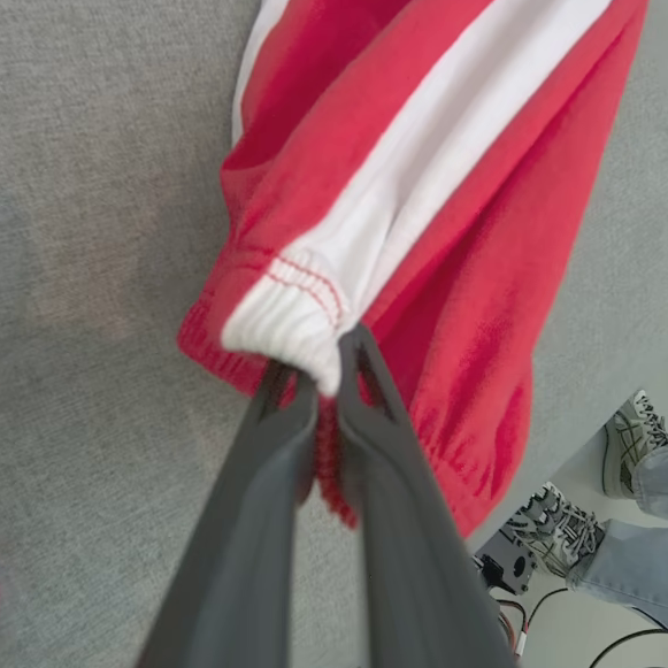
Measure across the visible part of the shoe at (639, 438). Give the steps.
Physical size ≈ 13.8 cm
Edge pixels: (602, 478), (660, 416)
Size in pixels = √((660 − 602)² + (478 − 416)²) = 85 px
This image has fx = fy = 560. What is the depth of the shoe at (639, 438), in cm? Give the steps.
Depth = focal length × physical size / size in pixels = 560 × 13.8 / 85 = 90.9 cm
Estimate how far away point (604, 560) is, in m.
0.74
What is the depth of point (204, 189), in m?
0.18
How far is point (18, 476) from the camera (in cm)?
15.6
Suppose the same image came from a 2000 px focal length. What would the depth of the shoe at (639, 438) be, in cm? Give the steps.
Depth = focal length × physical size / size in pixels = 2000 × 13.8 / 85 = 324.7 cm
